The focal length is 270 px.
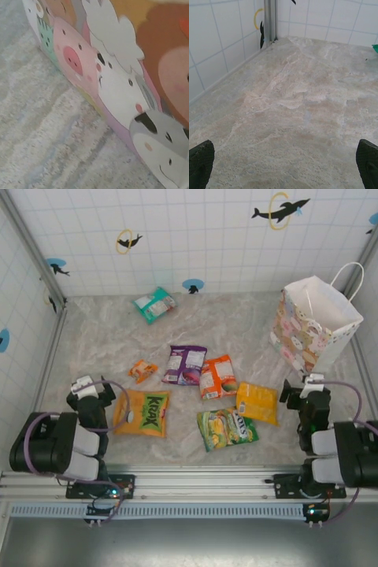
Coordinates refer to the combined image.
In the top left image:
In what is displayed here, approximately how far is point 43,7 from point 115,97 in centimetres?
9.0

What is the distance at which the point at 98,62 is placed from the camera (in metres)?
0.157

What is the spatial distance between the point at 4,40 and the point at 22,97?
4.03 inches

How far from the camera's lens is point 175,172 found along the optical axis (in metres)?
0.135

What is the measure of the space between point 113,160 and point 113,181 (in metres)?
0.015

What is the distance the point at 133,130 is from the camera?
6.15 inches

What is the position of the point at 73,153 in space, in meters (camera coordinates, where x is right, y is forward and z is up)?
(-0.014, 0.179, -0.040)

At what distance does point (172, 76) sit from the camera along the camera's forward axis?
0.101 m

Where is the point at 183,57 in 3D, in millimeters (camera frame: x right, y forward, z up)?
(31, 91, 13)

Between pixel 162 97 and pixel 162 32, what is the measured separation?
32 millimetres

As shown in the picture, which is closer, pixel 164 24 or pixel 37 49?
pixel 164 24

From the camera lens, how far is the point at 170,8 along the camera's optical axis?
0.279ft

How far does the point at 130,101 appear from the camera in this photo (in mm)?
143

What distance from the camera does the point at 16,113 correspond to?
21.4 centimetres

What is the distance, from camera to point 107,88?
16.3 centimetres

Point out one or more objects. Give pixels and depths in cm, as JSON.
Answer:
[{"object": "bag", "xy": [169, 47], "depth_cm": 9.4}]

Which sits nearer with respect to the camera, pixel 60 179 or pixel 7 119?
pixel 60 179
